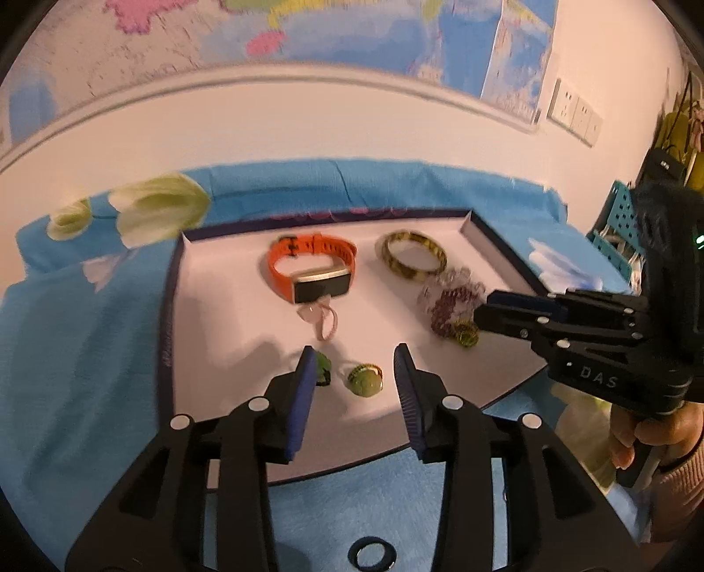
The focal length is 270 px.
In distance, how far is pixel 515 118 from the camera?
31.0 centimetres

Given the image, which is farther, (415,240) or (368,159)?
(368,159)

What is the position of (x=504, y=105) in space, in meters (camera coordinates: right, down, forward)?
(0.223, -0.264, 0.292)

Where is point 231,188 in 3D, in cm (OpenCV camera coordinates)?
(-12.8, -9.9, 24.9)

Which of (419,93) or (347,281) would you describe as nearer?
(347,281)

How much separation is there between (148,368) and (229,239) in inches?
4.78

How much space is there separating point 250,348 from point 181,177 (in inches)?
7.92

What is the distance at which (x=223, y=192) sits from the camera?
0.813ft

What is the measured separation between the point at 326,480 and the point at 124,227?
309 mm

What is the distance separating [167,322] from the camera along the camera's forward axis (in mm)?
133

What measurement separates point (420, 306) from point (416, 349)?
0.039m

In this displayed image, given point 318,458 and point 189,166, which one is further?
point 189,166

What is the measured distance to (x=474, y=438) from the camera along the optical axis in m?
0.059

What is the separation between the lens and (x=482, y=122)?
0.307 m

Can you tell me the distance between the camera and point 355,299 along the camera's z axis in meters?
0.200

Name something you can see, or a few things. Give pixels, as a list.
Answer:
- green bead charm (324, 367)
- dark ring (369, 555)
- pink ring (321, 322)
- green stone ring (365, 381)
- orange smart band (312, 268)
- mottled bangle (413, 276)

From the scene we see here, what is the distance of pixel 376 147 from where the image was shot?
0.972ft

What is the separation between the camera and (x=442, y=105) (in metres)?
0.276
